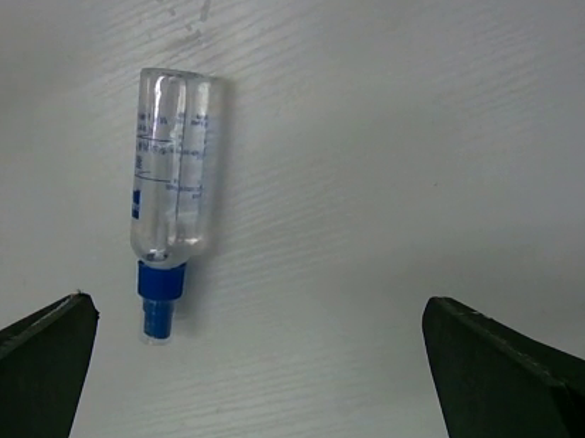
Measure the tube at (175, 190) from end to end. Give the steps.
Actual span ≈ 12.7 cm
Endpoints: (165, 338), (184, 71)
Span in pixels = √((184 - 165)² + (338 - 71)²) = 268 px
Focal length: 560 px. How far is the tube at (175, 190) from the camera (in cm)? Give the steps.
Distance = focal length · actual span / span in pixels = 560 · 12.7 / 268 = 26.5 cm
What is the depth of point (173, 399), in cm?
30.1
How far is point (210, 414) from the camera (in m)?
0.297
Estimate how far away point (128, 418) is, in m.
0.312
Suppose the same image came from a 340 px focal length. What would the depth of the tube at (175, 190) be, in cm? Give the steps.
Distance = focal length · actual span / span in pixels = 340 · 12.7 / 268 = 16.1 cm
